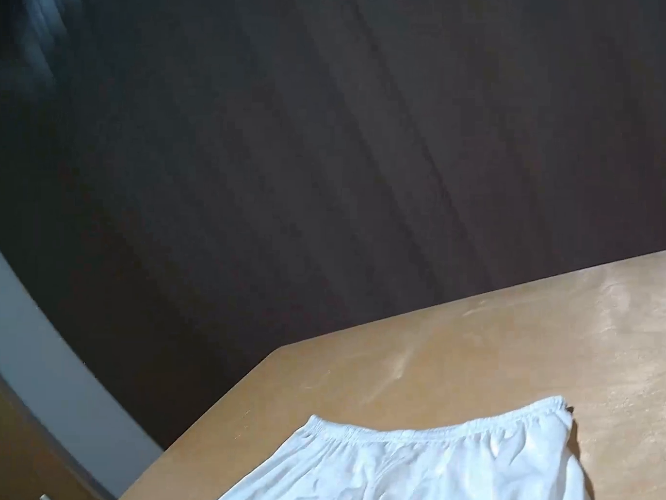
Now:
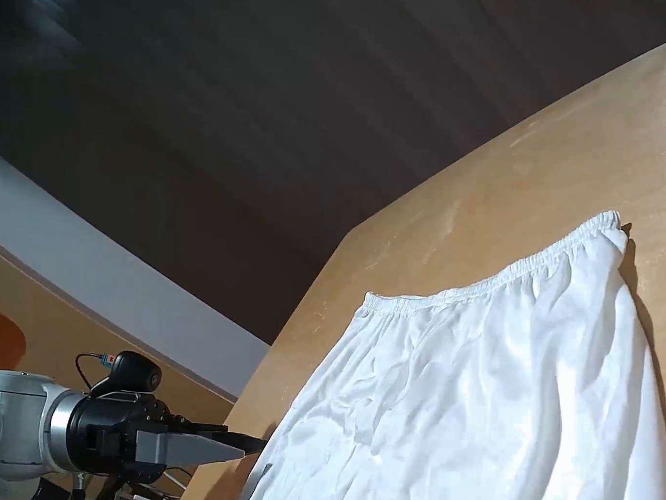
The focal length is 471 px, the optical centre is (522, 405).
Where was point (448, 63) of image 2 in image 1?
[398, 219]
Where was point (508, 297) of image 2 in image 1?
[467, 448]
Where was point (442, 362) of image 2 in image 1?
[398, 494]
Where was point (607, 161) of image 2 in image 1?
[552, 352]
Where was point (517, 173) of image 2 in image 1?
[470, 341]
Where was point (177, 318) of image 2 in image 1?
[64, 388]
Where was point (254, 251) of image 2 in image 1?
[155, 337]
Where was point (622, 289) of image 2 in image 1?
[571, 458]
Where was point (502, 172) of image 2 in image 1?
[455, 337]
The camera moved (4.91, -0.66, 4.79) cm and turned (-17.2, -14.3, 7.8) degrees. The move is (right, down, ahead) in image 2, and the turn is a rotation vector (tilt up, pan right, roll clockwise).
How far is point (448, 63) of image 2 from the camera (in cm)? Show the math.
In image 1: (398, 219)
Lens distortion: too large to triangulate
Depth ≈ 102.0 cm
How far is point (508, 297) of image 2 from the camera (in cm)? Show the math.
In image 1: (467, 448)
Lens distortion: small
With the camera's turn undone = (467, 448) rotated by (17.2, 14.3, -7.8) degrees = (582, 304)
Shift in x = 582 - 508 = 74 px
Pixels from centre = 582 - 522 = 60 px
Depth = (focal length · move right - pixels from centre · move ahead) / shift = (471 · 4.91 - 60 · 4.79) / 74 = (2312.61 - 287.4) / 74 = 2025.21 / 74 = 27.4 cm
